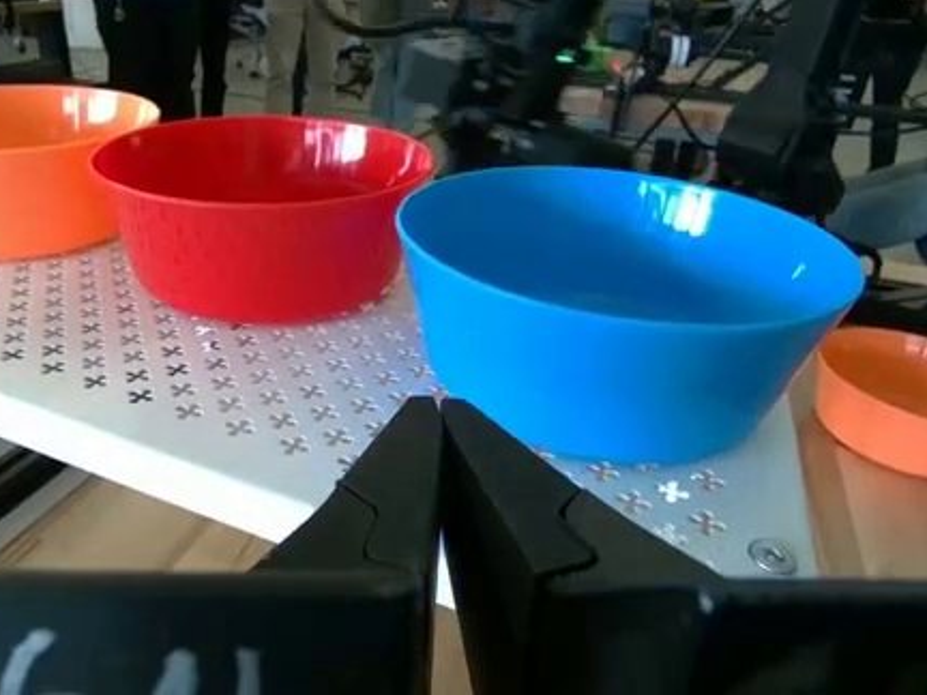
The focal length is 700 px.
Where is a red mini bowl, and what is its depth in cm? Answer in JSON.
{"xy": [262, 237], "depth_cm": 21.6}
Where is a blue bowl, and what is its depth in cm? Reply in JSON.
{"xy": [634, 297], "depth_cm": 24.6}
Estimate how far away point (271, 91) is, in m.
3.428
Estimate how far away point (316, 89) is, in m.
3.432
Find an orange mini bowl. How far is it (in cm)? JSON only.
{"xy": [902, 376], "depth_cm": 49.5}
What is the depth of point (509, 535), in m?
0.069
